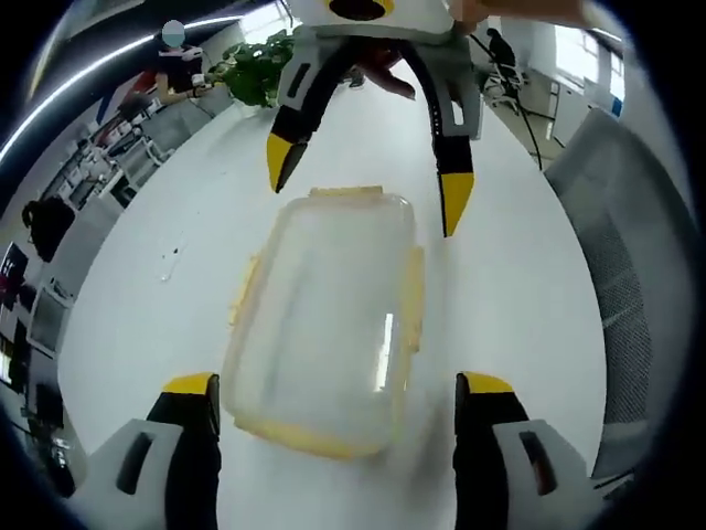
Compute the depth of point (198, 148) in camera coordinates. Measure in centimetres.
approximately 64.1 cm
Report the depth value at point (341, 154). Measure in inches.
approximately 13.9 in
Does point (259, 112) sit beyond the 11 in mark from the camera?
yes
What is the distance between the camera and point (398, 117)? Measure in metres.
approximately 0.412 m
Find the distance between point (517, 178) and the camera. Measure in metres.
approximately 0.260 m
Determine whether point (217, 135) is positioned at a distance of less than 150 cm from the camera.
yes
